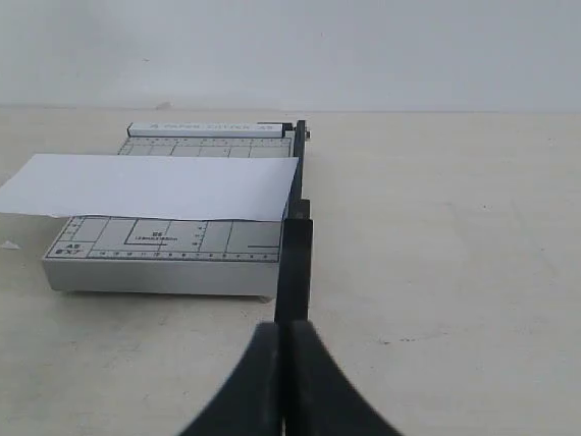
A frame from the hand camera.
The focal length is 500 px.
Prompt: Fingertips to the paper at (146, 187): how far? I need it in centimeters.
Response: Distance from the claw tips to the paper at (146, 187) is estimated at 35.5 cm.

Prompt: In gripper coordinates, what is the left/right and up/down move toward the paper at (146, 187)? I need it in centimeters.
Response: The sideways and vertical offset from the gripper's axis to the paper at (146, 187) is 12.0 cm left and 5.5 cm down.

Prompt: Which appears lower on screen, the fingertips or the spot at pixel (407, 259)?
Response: In the 2D image, the fingertips appear lower than the spot at pixel (407, 259).

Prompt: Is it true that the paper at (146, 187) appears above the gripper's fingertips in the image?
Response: Yes.

